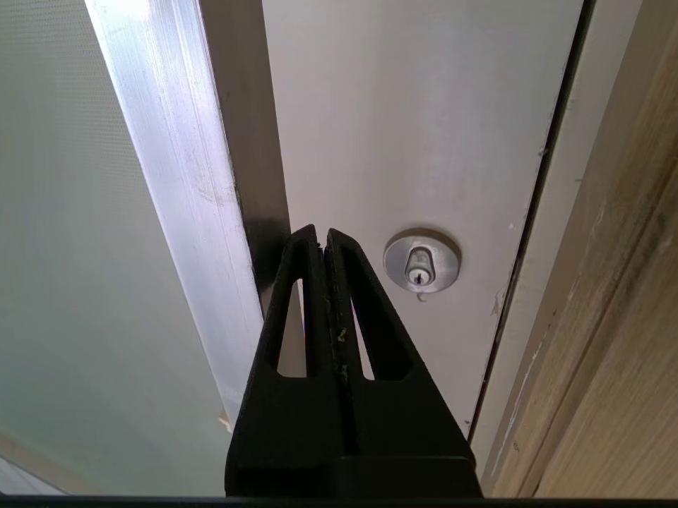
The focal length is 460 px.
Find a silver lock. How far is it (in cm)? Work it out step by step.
Pixel: (420, 251)
Endpoints: (384, 261), (459, 261)
Size in the image = 459 − 384 = 75 px
True size ≈ 4.7 cm
Depth = focal length × true size / size in the image = 460 × 4.7 / 75 = 28.8 cm
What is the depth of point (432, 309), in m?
0.319
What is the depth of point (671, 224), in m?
0.090
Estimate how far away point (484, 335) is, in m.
0.319
